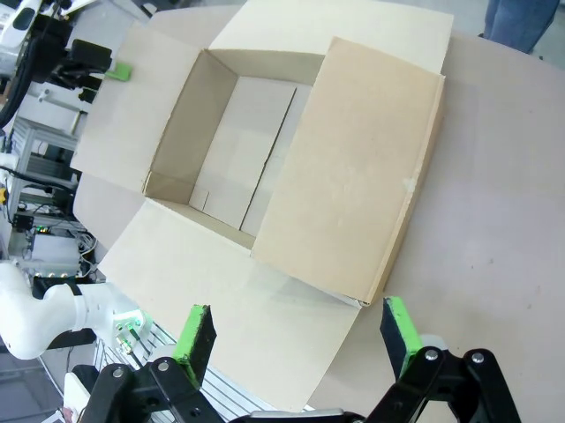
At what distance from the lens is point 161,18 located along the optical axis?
0.674 meters

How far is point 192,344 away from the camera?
0.110 metres

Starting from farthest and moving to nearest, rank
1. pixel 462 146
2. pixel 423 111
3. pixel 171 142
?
pixel 171 142 → pixel 462 146 → pixel 423 111

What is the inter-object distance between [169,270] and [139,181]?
16.0 centimetres

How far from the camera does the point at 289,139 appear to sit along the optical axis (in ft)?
1.524

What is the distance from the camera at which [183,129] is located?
1.532 feet

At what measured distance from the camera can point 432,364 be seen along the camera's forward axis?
0.087 metres

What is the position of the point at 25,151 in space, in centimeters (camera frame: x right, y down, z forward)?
(-155.8, -41.6, 143.4)

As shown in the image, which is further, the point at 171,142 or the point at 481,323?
the point at 171,142

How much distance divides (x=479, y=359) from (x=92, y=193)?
828 millimetres

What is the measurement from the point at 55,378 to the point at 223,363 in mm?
3311

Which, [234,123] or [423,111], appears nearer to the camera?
[423,111]

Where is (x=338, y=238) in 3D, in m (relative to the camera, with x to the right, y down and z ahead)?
(0.051, 0.017, 0.291)

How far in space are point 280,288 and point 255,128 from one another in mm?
277

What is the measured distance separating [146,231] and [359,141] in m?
0.309

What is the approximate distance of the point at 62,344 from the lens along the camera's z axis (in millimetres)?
1657

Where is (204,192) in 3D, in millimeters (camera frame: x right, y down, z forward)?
(-134, -47, 525)

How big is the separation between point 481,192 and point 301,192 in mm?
233

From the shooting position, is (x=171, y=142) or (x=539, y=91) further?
(x=171, y=142)

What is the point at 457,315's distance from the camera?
1.111 ft

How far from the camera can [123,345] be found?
0.699 metres

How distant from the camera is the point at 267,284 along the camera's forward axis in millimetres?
333

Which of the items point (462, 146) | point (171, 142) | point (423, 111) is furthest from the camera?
point (171, 142)
